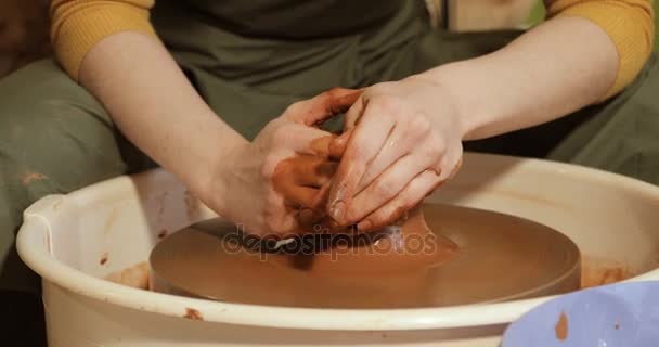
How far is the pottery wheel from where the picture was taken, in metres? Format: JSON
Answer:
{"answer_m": 0.880}
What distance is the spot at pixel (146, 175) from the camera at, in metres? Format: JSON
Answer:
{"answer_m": 1.107}
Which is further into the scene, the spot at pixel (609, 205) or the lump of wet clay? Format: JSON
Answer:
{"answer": "spot at pixel (609, 205)"}
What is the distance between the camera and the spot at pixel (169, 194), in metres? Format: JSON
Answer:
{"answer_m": 1.131}
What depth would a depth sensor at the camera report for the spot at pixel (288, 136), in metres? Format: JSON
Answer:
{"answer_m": 0.883}
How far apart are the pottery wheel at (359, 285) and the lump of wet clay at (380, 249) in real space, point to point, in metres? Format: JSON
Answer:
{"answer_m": 0.050}
